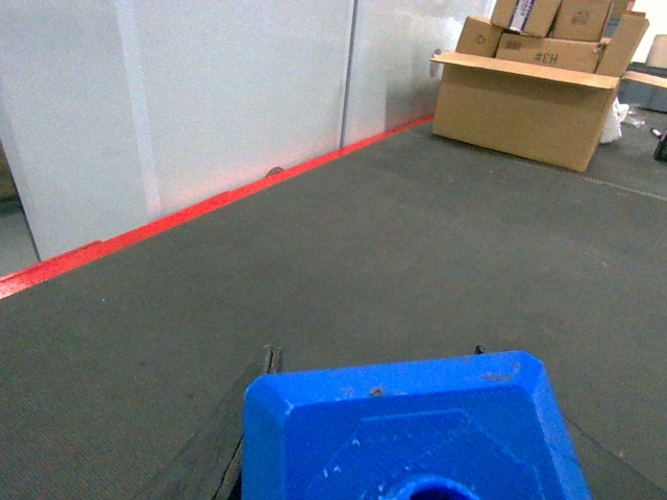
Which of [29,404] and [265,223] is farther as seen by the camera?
[265,223]

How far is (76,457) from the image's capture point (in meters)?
0.342

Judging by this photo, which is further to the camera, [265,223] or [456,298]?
[265,223]

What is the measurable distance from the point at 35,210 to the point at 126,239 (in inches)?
4.81

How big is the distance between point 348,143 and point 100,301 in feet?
2.757

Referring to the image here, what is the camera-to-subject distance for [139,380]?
41.7cm

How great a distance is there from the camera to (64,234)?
2.013 feet

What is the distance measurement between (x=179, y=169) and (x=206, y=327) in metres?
0.369

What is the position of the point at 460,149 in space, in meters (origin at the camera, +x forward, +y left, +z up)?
(1.263, -0.358, 0.344)

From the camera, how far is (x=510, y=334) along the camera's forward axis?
53.4cm

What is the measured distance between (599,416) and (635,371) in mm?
110

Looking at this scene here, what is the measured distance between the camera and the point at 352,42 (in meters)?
1.029

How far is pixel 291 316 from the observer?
1.719 ft

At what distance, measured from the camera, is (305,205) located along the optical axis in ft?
2.656

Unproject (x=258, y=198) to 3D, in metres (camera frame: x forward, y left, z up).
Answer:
(0.818, 0.162, 0.126)

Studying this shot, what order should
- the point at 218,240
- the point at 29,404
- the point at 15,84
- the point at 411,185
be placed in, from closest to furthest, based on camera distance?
the point at 29,404 → the point at 15,84 → the point at 218,240 → the point at 411,185

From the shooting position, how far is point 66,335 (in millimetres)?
459
